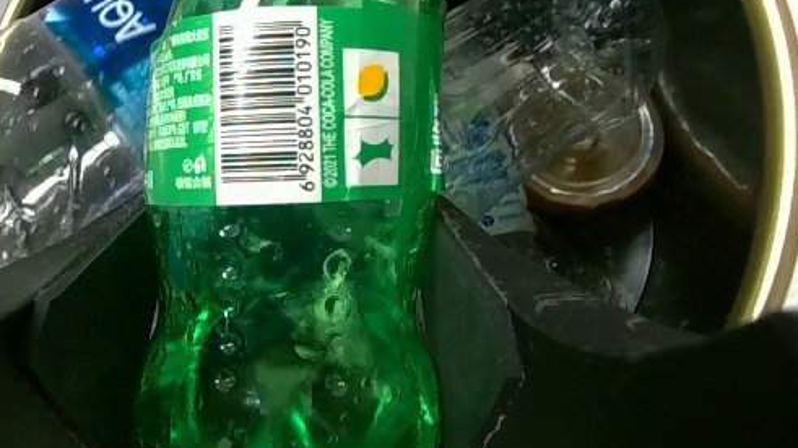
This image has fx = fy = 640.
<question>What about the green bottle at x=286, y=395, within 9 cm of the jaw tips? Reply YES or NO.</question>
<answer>YES</answer>
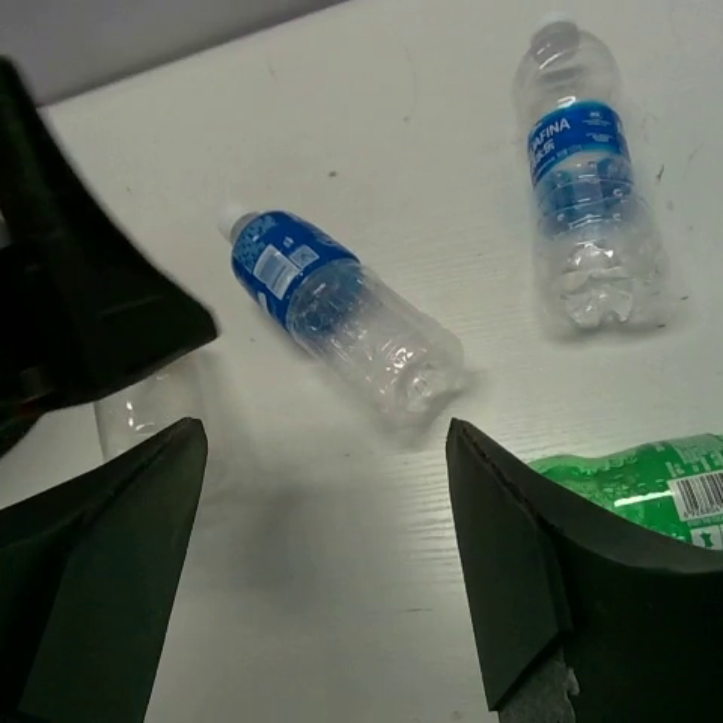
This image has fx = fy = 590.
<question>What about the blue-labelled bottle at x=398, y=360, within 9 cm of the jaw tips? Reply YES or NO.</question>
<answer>NO</answer>
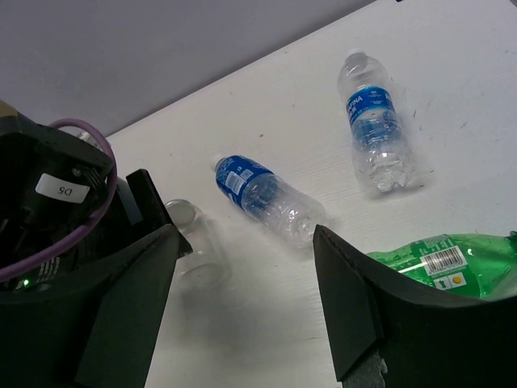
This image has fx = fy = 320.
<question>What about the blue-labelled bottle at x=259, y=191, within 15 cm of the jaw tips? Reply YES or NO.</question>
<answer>NO</answer>
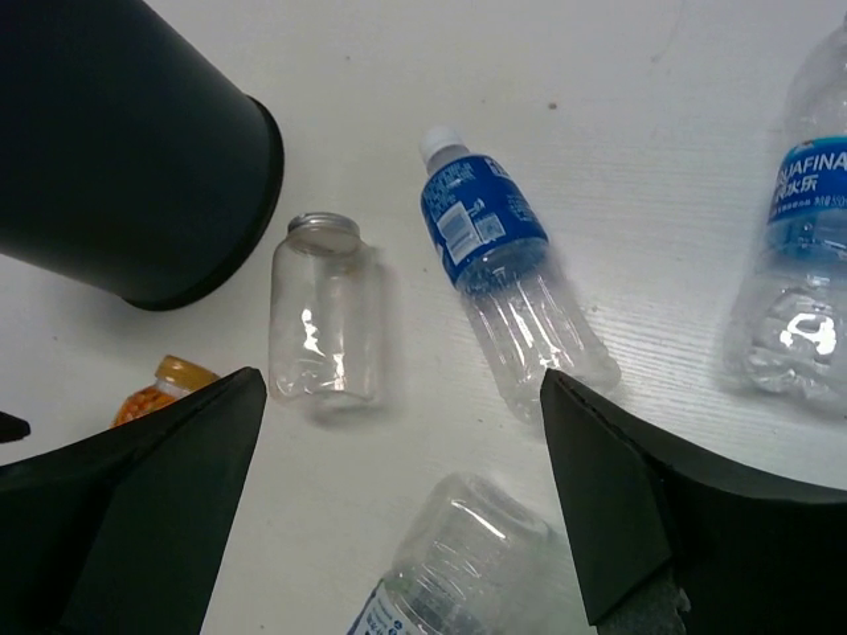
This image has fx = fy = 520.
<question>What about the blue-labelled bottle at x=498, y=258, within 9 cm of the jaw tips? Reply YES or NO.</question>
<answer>NO</answer>
